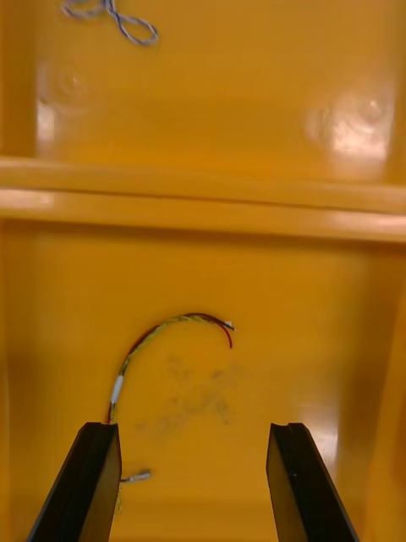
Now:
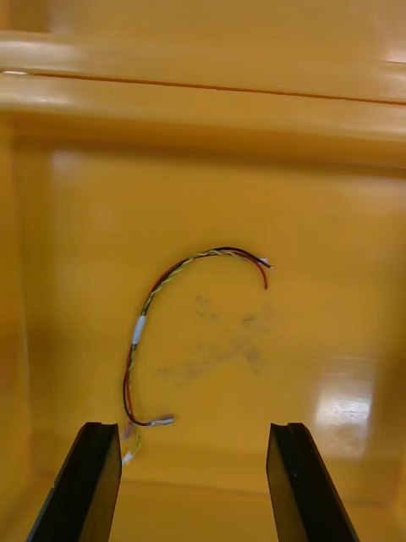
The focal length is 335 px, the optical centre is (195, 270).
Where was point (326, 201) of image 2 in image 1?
[278, 270]
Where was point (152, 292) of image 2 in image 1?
[129, 355]
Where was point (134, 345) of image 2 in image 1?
[113, 403]
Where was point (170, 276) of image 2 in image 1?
[145, 340]
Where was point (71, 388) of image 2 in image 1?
[52, 449]
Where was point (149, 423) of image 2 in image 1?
[127, 479]
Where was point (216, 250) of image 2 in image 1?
[185, 316]
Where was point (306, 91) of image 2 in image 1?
[251, 201]
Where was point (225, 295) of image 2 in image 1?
[195, 355]
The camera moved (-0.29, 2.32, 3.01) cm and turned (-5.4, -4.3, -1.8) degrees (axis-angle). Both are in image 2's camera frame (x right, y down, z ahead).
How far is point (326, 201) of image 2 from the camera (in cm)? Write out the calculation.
Same point in image 1: (278, 270)
Lens distortion: small
With the camera's turn undone = (278, 270) rotated by (5.4, 4.3, 1.8) degrees = (306, 241)
Shift in y = 241 - 201 = 40 px
Pixels from centre = 241 - 270 = -29 px
Depth = (focal length * move down - pixels from centre * move ahead) / shift = (335 * 2.32 - (-29) * 3.01) / 40 = (777.2 - (-87.29)) / 40 = 864.49 / 40 = 21.6 cm
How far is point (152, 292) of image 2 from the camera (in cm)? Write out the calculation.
Same point in image 1: (129, 355)
Lens distortion: small
With the camera's turn undone = (129, 355) rotated by (5.4, 4.3, 1.8) degrees = (154, 320)
Shift in y = 320 - 292 = 28 px
Pixels from centre = 320 - 270 = 50 px
Depth = (focal length * move down - pixels from centre * move ahead) / shift = (335 * 2.32 - 50 * 3.01) / 28 = (777.2 - 150.5) / 28 = 626.7 / 28 = 22.4 cm
